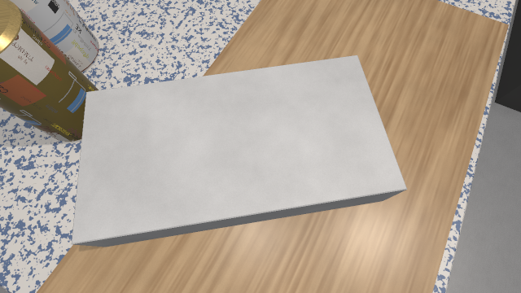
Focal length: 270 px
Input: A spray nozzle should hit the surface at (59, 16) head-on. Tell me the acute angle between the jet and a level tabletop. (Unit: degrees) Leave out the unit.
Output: 0
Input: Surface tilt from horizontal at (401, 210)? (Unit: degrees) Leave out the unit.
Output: 0
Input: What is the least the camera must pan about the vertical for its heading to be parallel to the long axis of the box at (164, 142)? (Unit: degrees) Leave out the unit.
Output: 82
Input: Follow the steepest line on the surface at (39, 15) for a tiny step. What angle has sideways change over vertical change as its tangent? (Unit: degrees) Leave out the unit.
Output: 0
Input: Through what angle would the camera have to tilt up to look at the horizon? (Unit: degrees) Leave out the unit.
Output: 68
